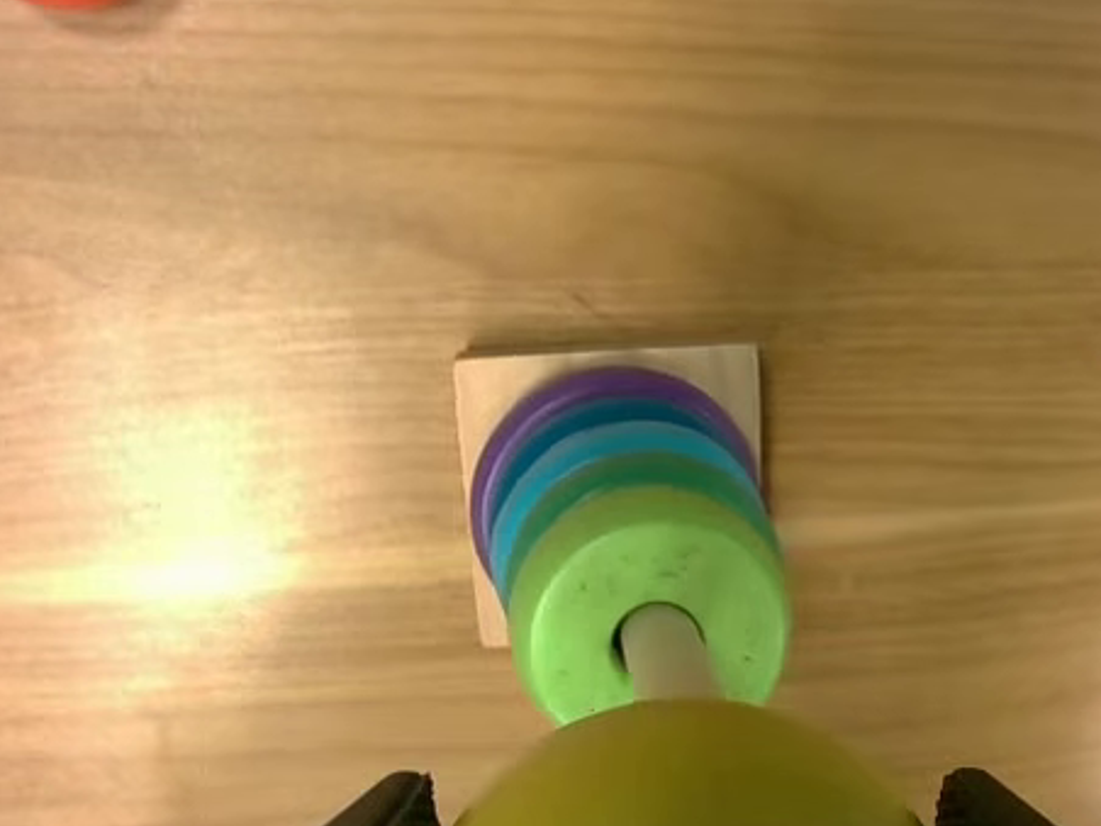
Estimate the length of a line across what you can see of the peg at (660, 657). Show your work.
Real span: about 1.4 cm
Edge pixels: (627, 667), (705, 645)
Span in the image = sqrt((705 - 627)^2 + (667 - 645)^2) = 81 px
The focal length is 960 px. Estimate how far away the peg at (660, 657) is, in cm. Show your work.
Depth = focal length * real span / span in the image = 960 * 1.4 / 81 = 16.6 cm
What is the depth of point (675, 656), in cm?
15.7
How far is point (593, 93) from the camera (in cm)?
25.6
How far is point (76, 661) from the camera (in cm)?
28.0
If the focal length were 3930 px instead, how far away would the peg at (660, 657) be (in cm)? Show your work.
Depth = focal length * real span / span in the image = 3930 * 1.4 / 81 = 67.9 cm
